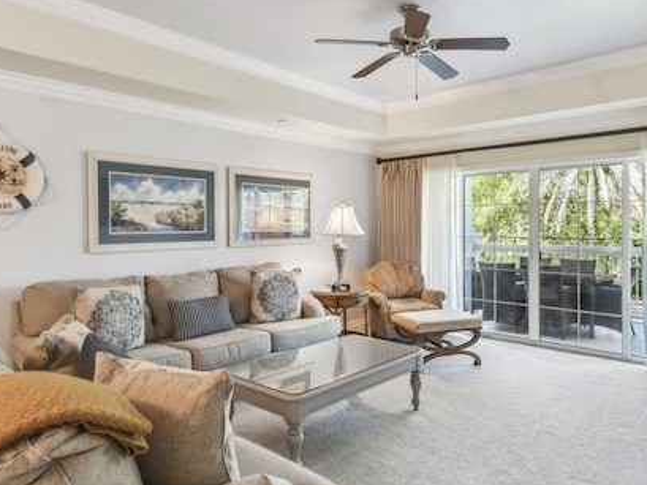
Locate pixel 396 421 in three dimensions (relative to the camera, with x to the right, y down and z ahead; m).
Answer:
(0.50, 1.18, 3.16)

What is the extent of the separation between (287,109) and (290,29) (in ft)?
3.37

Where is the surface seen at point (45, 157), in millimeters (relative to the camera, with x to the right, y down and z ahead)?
(-1952, -614, 3649)

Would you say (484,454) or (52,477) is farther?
(484,454)

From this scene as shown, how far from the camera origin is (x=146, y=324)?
379 cm

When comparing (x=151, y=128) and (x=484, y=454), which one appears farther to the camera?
(x=151, y=128)

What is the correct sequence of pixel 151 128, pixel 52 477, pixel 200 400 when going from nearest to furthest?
pixel 52 477, pixel 200 400, pixel 151 128

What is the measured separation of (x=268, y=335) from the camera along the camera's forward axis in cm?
391

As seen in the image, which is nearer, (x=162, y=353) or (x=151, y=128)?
(x=162, y=353)

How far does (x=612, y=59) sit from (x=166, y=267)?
411 centimetres

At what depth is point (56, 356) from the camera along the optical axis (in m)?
2.39

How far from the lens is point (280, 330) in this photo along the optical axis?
4.01 metres

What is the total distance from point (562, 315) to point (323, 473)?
3.29 meters

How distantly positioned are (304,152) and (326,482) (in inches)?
165

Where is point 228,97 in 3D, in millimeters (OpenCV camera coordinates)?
(-738, -1168, 3903)

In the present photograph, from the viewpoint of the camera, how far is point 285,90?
4.30m

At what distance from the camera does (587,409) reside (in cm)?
318

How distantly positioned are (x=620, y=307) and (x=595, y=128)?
1.73 metres

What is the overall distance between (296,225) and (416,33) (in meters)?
2.87

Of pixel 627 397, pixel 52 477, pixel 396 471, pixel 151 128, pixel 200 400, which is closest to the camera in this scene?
pixel 52 477

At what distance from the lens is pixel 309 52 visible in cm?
374

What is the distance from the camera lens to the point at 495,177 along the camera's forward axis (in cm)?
521

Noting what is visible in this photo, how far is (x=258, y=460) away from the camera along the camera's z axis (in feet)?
5.31
